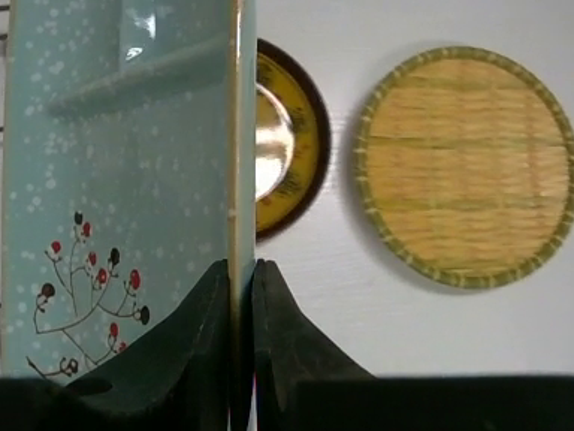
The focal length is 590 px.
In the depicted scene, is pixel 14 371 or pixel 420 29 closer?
pixel 14 371

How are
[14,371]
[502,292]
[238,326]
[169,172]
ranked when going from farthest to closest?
[502,292]
[14,371]
[169,172]
[238,326]

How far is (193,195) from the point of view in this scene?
0.170 m

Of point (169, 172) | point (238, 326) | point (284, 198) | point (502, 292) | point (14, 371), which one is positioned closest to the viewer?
point (238, 326)

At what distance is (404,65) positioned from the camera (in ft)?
1.397

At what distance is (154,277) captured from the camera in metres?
0.182

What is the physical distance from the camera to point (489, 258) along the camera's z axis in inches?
16.94

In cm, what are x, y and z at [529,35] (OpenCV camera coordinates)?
(19.6, -14.5, 47.7)

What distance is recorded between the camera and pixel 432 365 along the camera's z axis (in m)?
0.431

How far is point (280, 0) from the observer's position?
1.430 ft

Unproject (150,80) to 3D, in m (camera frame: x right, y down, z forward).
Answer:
(-0.043, -0.042, 0.182)

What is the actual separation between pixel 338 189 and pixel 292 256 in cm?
5.9

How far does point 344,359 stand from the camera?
0.086 m

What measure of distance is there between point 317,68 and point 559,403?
41.9 centimetres

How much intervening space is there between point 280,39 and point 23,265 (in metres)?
0.280

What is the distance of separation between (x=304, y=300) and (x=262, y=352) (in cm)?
32.9

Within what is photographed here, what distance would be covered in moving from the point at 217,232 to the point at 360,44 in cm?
32.3

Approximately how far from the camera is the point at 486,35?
0.469 meters

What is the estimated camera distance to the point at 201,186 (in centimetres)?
16.8

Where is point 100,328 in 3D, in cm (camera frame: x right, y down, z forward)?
(-6.3, 3.8, 19.8)

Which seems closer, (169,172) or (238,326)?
(238,326)

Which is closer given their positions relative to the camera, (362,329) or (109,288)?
(109,288)

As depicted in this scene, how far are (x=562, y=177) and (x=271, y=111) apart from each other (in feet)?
0.735
